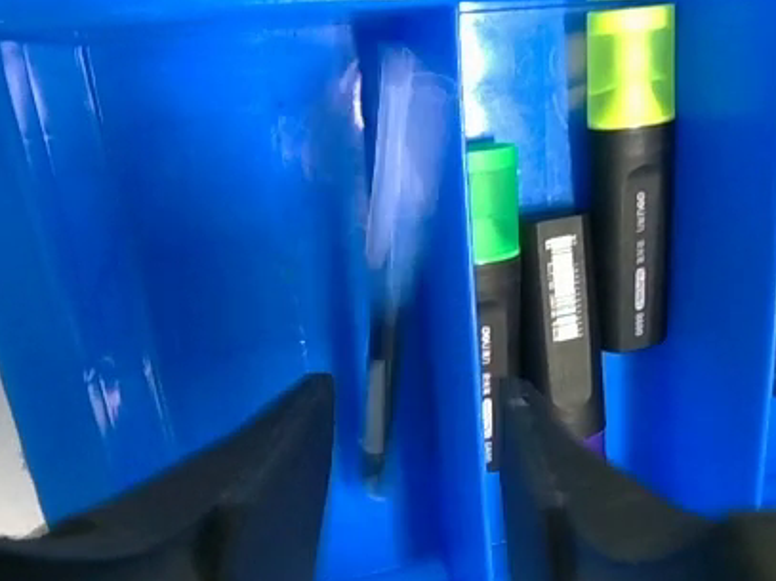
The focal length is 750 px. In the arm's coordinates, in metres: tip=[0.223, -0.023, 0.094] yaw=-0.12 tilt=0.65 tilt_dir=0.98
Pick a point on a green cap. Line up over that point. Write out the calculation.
Green cap: at (489, 160)
Going straight down, the gripper lands at: (335, 284)
Gap right in the picture ~ 0.040 m
Gap up in the picture ~ 0.037 m
Picture right, in the arm's axes = (cos(yaw), sin(yaw)) = (cos(-0.12), sin(-0.12)) = (0.993, -0.120)
Picture up, in the arm's axes = (-sin(yaw), cos(yaw)) = (0.120, 0.993)
Move = gap right * picture right + gap up * picture up = 0.040 * (0.993, -0.120) + 0.037 * (0.120, 0.993) = (0.044, 0.032) m
Goal = tip + move = (0.223, -0.023) + (0.044, 0.032) = (0.267, 0.009) m
Distance to move = sqrt(0.044**2 + 0.032**2) = 0.054 m
Lined up before the move (within 0.02 m)? 0.054 >= 0.02, so no
